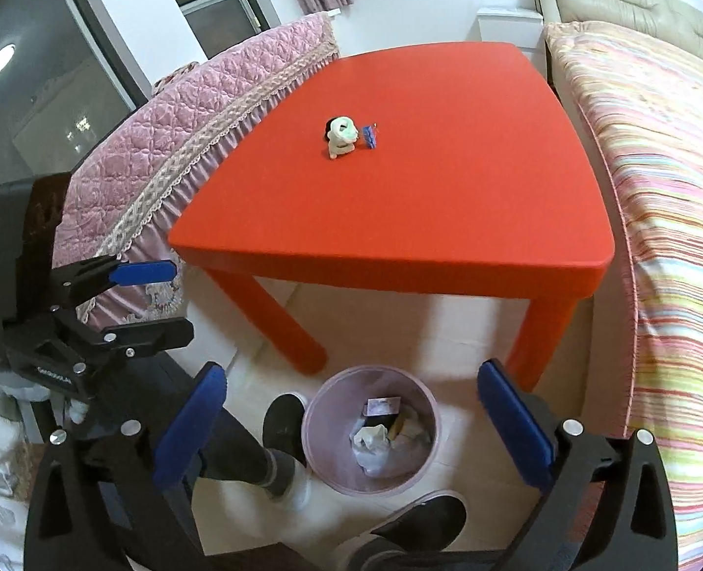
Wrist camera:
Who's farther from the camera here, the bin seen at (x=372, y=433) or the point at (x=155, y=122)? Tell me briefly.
The bin seen at (x=372, y=433), I'd say.
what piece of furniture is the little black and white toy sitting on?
the red table
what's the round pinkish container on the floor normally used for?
holding trash
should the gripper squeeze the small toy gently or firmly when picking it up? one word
Gently
